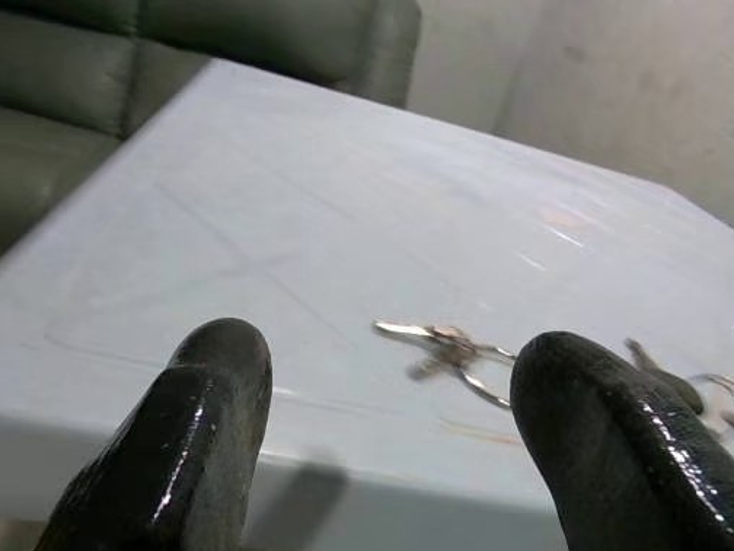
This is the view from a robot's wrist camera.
Point <360, 299> vs point <530, 388>, which is nearer the lens?
point <530, 388>
Find the depth of point <308, 528>. Use cm. Digits only.
19.6
distance from point <530, 388> to point <712, 346>? Use cm. Digits only.
36.2
Which is the more distant of point <712, 346> and point <88, 314>?
point <712, 346>
Work out whether point <466, 414> or point <296, 239> is the more distant one.
point <296, 239>
Find the real distance, not the image one, between point <296, 239> and point <466, 414>. Use cm. Digits only.
15.5
Not the pixel distance, the real one: how far is point <88, 314> from point <308, 528>? Use cm. Digits only.
11.3
